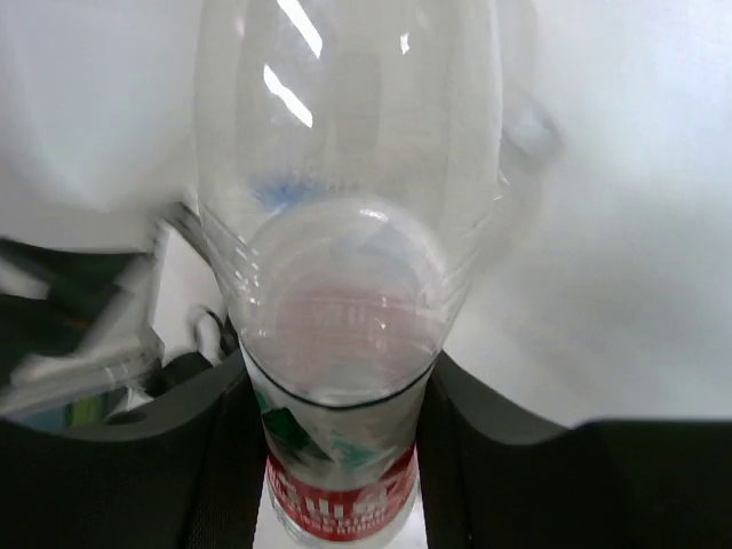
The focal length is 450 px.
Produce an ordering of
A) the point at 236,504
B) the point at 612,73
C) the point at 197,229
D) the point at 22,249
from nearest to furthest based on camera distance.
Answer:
1. the point at 236,504
2. the point at 612,73
3. the point at 22,249
4. the point at 197,229

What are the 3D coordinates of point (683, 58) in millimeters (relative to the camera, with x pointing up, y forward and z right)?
(148, 294, 210)

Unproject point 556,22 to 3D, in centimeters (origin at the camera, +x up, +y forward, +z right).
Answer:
(19.9, 34.1, 14.6)

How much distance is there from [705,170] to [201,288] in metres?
0.66

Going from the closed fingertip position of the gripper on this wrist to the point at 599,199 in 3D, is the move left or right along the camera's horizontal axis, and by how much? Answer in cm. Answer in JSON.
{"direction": "right", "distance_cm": 18.4}

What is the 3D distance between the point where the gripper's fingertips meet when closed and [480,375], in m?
0.30

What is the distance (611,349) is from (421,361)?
0.30 meters

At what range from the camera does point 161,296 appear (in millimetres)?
826

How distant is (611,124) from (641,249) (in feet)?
0.31

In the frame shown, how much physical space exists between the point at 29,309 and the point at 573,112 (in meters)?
0.46

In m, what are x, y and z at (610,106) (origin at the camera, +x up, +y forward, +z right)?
(0.128, 0.325, 0.179)

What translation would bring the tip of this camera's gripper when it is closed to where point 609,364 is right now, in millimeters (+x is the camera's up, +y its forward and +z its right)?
(-48, 198, 196)

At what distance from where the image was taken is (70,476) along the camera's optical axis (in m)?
0.03

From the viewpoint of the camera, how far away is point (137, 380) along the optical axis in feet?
1.71

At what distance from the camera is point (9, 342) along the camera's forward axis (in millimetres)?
351

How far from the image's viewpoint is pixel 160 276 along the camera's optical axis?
818mm

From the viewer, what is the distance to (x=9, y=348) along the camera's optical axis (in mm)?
350

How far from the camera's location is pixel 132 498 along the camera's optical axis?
0.141ft

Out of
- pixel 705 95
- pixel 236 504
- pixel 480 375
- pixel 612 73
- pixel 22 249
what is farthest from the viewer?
pixel 480 375

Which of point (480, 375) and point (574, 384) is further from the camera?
point (480, 375)

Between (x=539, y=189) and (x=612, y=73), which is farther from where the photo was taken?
(x=539, y=189)

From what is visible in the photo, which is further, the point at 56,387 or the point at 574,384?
the point at 56,387

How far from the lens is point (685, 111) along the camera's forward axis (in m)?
0.30

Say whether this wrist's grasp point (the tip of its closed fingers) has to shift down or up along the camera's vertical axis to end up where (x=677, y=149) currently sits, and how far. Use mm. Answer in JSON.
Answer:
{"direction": "up", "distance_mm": 107}

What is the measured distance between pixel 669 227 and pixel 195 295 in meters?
0.66

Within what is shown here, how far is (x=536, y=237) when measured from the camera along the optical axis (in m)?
0.37

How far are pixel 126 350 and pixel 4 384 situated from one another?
0.15 metres
